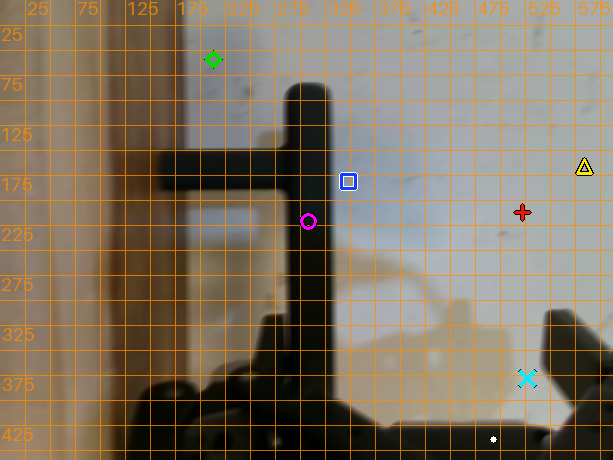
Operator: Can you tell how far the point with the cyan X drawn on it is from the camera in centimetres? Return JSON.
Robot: {"answer_cm": 26}
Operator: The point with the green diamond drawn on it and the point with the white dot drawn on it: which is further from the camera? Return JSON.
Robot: {"answer": "point with the green diamond drawn on it"}
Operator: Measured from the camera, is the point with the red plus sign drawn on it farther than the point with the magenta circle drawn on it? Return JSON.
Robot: {"answer": true}
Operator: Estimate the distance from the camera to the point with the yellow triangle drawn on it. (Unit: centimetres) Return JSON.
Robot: {"answer_cm": 26}
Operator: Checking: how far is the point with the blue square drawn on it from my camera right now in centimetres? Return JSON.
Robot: {"answer_cm": 26}
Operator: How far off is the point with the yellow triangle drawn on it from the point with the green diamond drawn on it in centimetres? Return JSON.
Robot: {"answer_cm": 17}
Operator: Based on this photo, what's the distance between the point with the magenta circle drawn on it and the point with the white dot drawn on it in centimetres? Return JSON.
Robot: {"answer_cm": 10}
